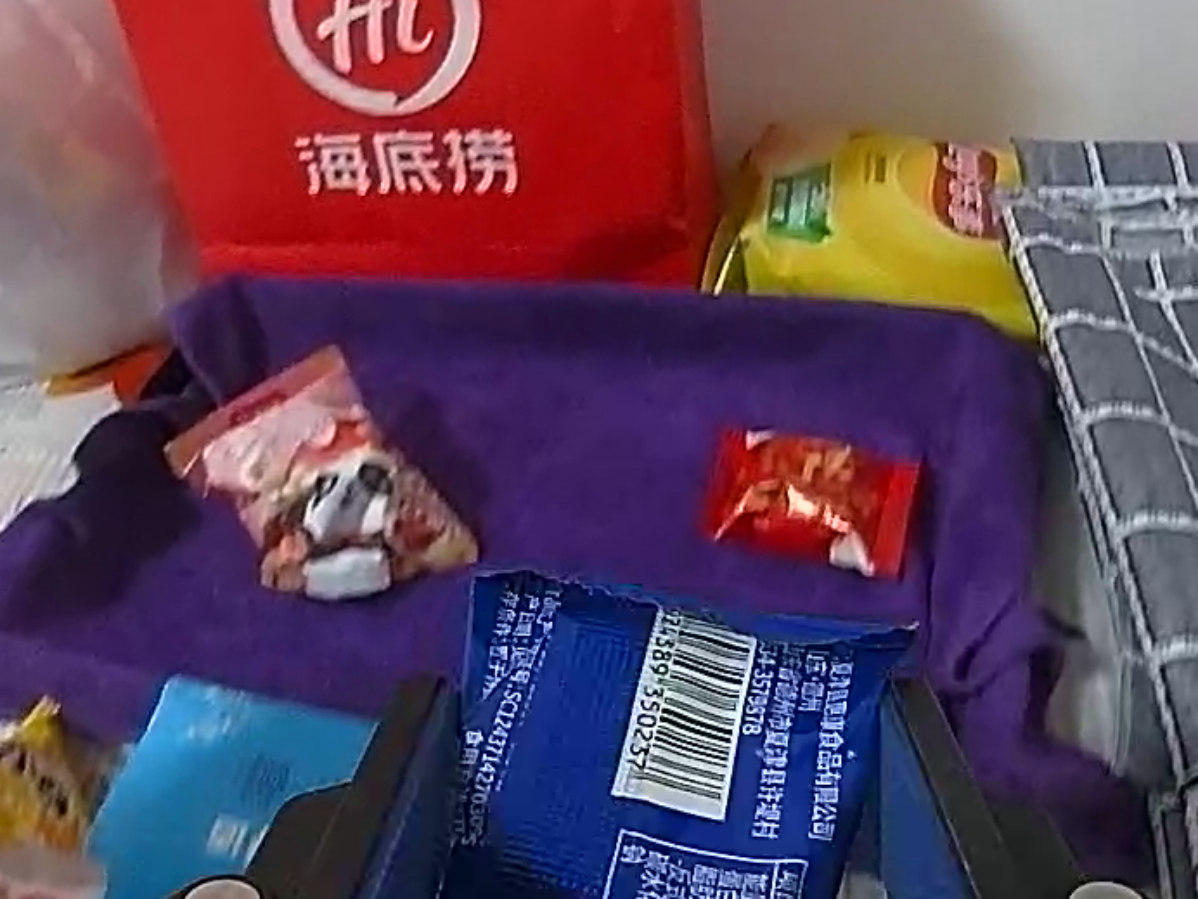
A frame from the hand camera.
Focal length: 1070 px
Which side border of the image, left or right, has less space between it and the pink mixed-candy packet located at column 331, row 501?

left

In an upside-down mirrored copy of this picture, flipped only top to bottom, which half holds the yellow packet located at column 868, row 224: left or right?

right

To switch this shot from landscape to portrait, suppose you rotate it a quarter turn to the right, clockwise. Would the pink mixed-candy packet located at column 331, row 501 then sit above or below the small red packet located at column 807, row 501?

above

